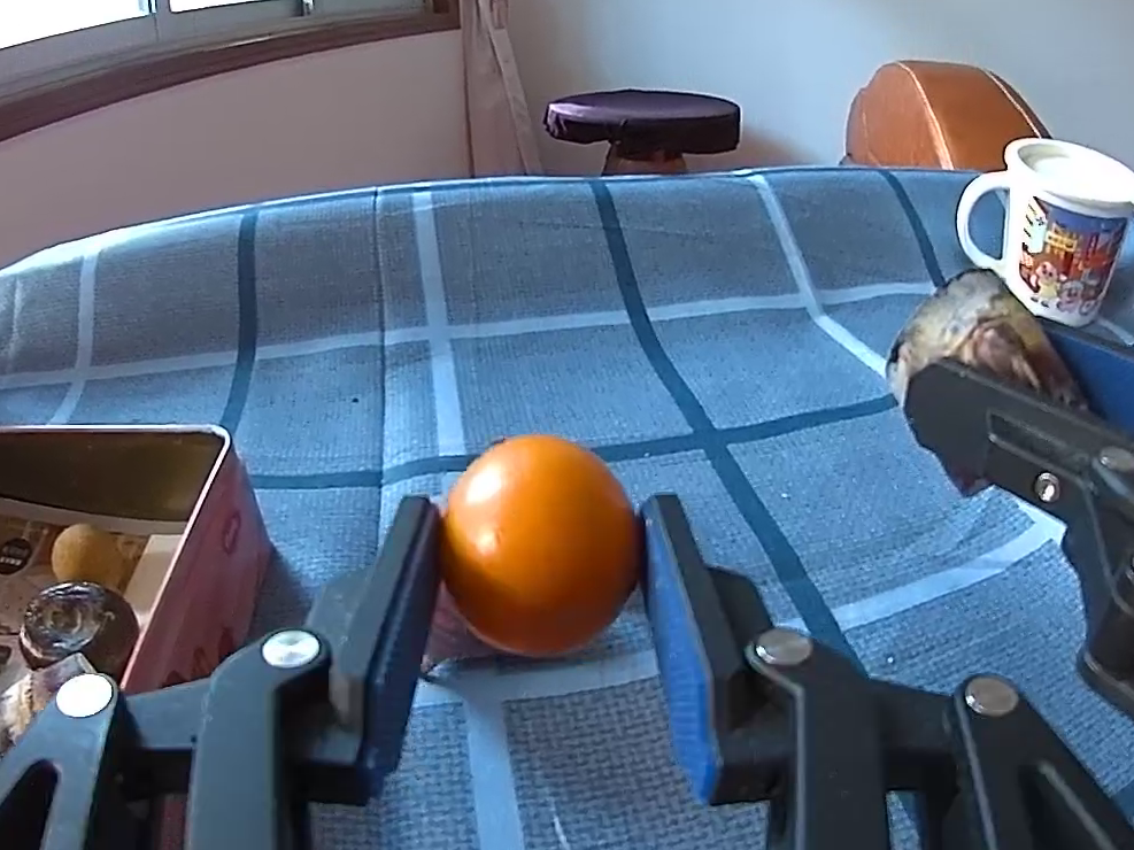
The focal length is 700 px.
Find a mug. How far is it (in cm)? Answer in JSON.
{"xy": [1072, 196], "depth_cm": 30.6}
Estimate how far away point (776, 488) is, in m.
0.250
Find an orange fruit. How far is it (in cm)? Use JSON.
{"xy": [542, 534], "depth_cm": 10.4}
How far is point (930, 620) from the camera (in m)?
0.184
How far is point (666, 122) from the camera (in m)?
1.913
